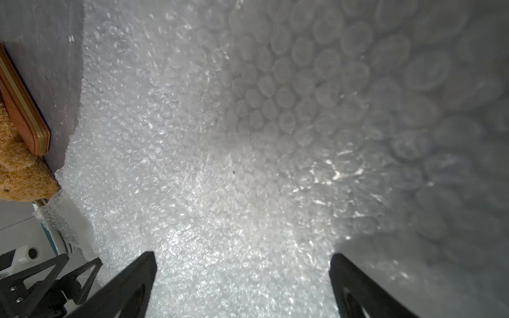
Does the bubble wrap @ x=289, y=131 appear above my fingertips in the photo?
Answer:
Yes.
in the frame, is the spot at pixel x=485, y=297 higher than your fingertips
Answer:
No.
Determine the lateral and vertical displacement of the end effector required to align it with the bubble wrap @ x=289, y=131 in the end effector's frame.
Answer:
Right: 2.3 centimeters, up: 5.6 centimeters.
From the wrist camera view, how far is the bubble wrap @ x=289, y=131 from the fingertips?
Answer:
Approximately 6.9 centimeters.
